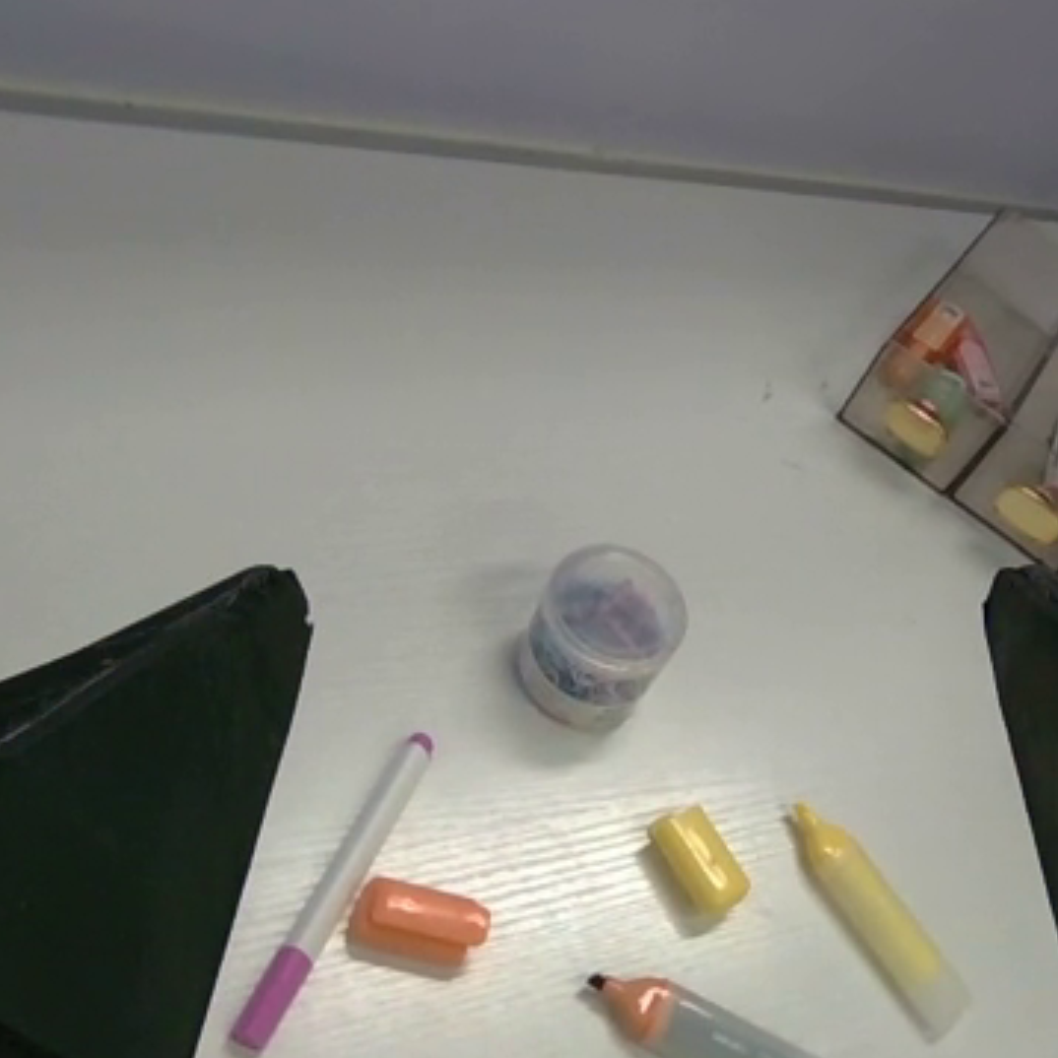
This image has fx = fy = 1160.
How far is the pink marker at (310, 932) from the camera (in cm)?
39.2
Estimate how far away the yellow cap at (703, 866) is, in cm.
43.1
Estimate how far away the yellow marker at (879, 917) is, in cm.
45.0
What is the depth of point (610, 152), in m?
0.772
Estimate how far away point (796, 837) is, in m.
0.488
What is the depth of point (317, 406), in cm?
53.6
